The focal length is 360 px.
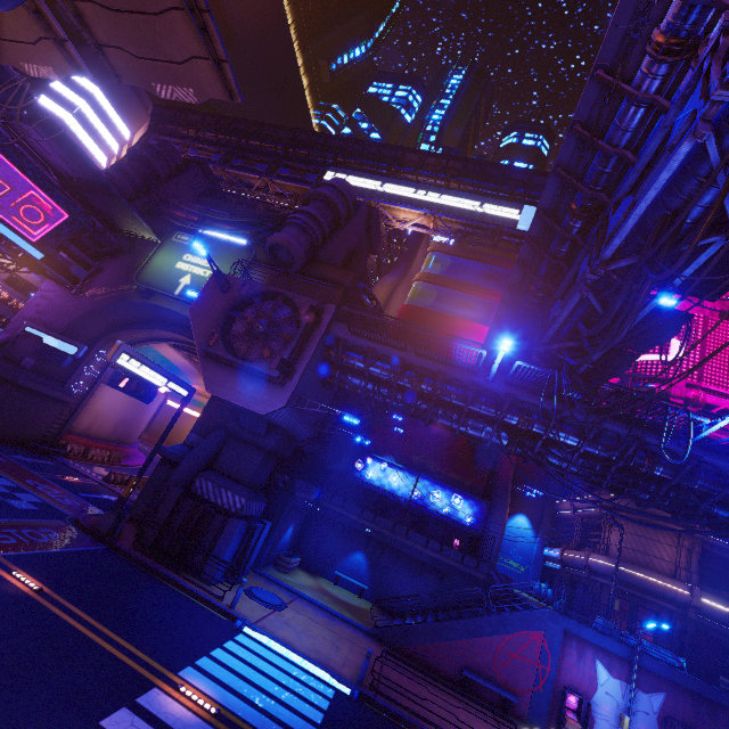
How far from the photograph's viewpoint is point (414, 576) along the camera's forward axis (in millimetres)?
24609

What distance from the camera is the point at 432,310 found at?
4103 cm

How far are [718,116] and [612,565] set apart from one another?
26704mm

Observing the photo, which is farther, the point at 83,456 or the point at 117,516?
the point at 83,456

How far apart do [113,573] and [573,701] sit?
20.2m

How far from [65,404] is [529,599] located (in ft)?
121

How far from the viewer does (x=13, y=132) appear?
64.3ft

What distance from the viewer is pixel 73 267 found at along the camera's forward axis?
84.7ft

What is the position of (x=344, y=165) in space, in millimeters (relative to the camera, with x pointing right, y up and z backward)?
(-2753, 27453, -50344)

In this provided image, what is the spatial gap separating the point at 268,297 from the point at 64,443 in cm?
2375

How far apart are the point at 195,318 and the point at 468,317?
30.0 metres

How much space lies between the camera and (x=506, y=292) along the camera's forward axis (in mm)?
19844

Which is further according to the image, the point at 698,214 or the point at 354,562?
the point at 354,562

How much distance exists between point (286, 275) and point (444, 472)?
22396 millimetres

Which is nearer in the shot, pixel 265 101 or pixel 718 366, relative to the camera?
pixel 718 366

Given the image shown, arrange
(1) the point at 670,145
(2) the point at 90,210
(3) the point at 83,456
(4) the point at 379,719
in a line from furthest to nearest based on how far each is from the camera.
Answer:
1. (3) the point at 83,456
2. (2) the point at 90,210
3. (4) the point at 379,719
4. (1) the point at 670,145

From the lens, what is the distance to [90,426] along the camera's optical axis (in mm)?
31219

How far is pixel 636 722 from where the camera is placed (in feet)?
52.7

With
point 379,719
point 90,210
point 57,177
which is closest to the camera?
point 379,719

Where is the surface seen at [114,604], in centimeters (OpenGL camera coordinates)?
(-779, -747, -1136)

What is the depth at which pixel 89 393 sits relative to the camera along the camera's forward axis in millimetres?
28922

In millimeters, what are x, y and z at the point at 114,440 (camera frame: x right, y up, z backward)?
(-24179, -7325, -35250)

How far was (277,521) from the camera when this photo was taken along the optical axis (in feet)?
69.3
